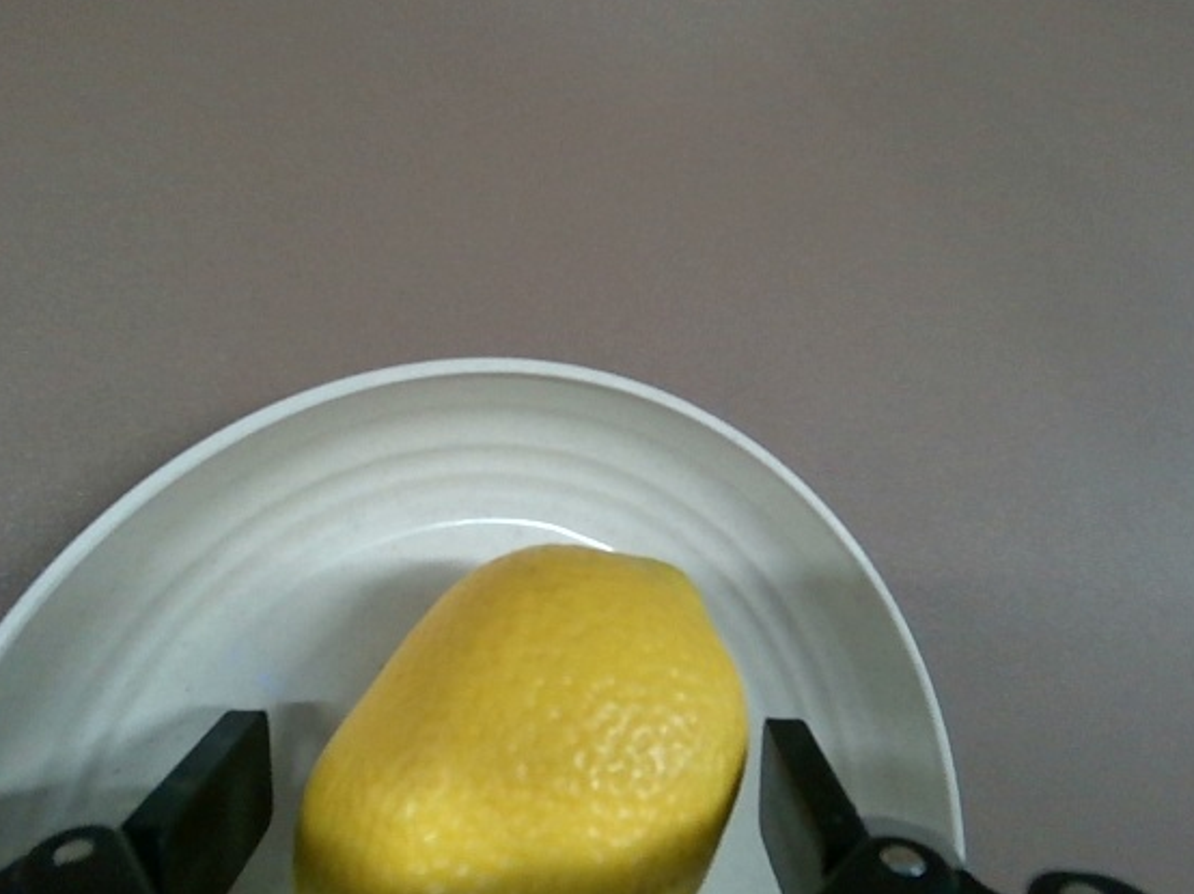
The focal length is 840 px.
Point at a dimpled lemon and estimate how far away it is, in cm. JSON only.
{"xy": [531, 759], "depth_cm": 11.6}
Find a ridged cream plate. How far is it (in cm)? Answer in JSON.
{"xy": [522, 457], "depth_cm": 17.2}
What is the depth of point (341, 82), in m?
0.186
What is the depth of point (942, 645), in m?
0.220
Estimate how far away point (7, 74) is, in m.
0.161
